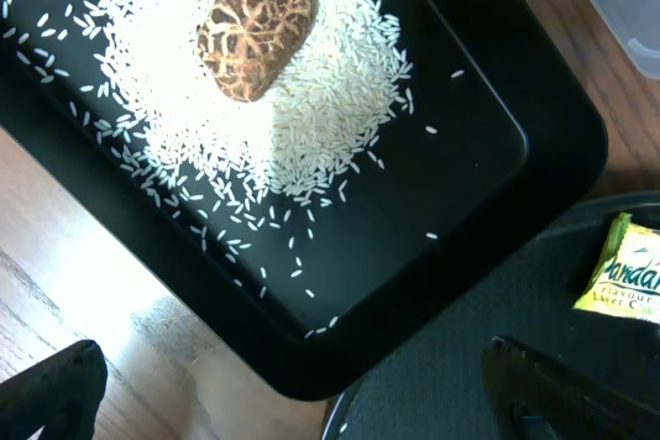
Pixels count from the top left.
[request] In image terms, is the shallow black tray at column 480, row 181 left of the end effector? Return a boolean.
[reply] false
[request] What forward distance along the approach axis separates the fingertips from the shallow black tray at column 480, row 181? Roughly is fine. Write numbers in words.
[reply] thirteen centimetres
